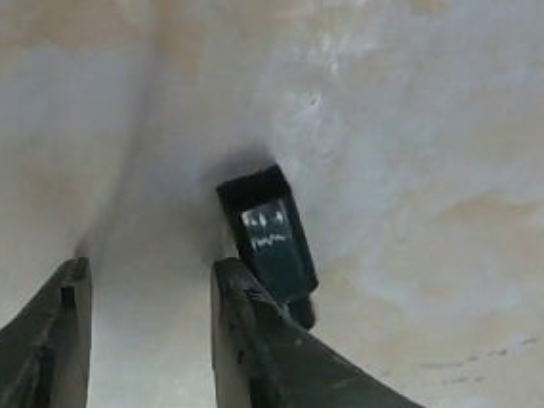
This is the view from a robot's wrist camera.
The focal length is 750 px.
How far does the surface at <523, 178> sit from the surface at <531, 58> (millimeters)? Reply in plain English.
The 3D distance between the surface at <531, 58> and the surface at <523, 178> comes to 26 mm.
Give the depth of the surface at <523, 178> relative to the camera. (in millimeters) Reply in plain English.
The distance from the camera to the surface at <523, 178> comes out to 159 mm.
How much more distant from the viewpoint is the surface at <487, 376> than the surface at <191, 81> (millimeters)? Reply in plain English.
From the camera, the surface at <487, 376> is more distant than the surface at <191, 81> by 53 mm.
